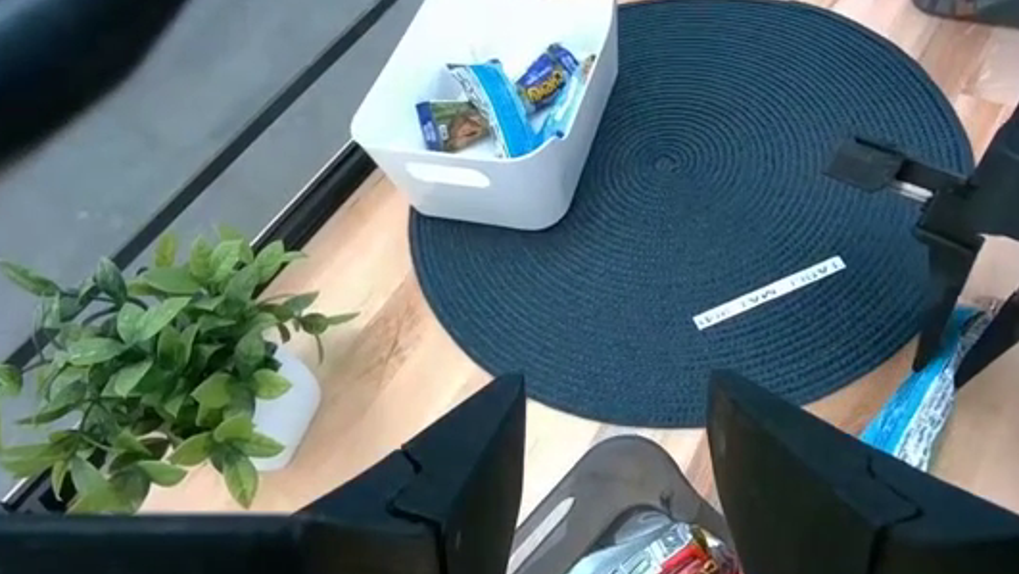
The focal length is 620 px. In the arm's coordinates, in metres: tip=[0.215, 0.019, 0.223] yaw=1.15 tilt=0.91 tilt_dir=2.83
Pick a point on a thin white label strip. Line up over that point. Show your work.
Thin white label strip: at (770, 292)
Spot straight below the gripper: (653, 568)
Error right in the picture ≈ 0.082 m
Error up in the picture ≈ 0.158 m
Picture right, in the arm's axes = (cos(yaw), sin(yaw)) = (cos(1.15), sin(1.15)) = (0.408, 0.913)
Picture up, in the arm's axes = (-sin(yaw), cos(yaw)) = (-0.913, 0.408)
Move = error right * picture right + error up * picture up = 0.082 * (0.408, 0.913) + 0.158 * (-0.913, 0.408) = (-0.111, 0.139) m
New position = tip + move = (0.215, 0.019) + (-0.111, 0.139) = (0.104, 0.158) m
Length of the move = sqrt((-0.111)^2 + 0.139^2) = 0.178 m
Already lined up (within 0.02 m)? 0.178 >= 0.02, so no
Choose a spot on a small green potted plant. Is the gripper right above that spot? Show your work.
Small green potted plant: at (146, 365)
Spot straight below the gripper: (653, 568)
Error right in the picture ≈ -0.202 m
Error up in the picture ≈ 0.070 m
Picture right, in the arm's axes = (cos(yaw), sin(yaw)) = (cos(1.15), sin(1.15)) = (0.408, 0.913)
Picture up, in the arm's axes = (-sin(yaw), cos(yaw)) = (-0.913, 0.408)
Move = error right * picture right + error up * picture up = -0.202 * (0.408, 0.913) + 0.070 * (-0.913, 0.408) = (-0.146, -0.156) m
New position = tip + move = (0.215, 0.019) + (-0.146, -0.156) = (0.069, -0.137) m
Length of the move = sqrt((-0.146)^2 + (-0.156)^2) = 0.214 m
Lined up (within 0.02 m)? 0.214 >= 0.02, so no
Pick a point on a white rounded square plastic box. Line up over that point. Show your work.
White rounded square plastic box: at (492, 85)
Spot straight below the gripper: (653, 568)
Error right in the picture ≈ -0.090 m
Error up in the picture ≈ 0.326 m
Picture right, in the arm's axes = (cos(yaw), sin(yaw)) = (cos(1.15), sin(1.15)) = (0.408, 0.913)
Picture up, in the arm's axes = (-sin(yaw), cos(yaw)) = (-0.913, 0.408)
Move = error right * picture right + error up * picture up = -0.090 * (0.408, 0.913) + 0.326 * (-0.913, 0.408) = (-0.334, 0.051) m
New position = tip + move = (0.215, 0.019) + (-0.334, 0.051) = (-0.119, 0.070) m
Length of the move = sqrt((-0.334)^2 + 0.051^2) = 0.338 m
Already lined up (within 0.02 m)? 0.338 >= 0.02, so no
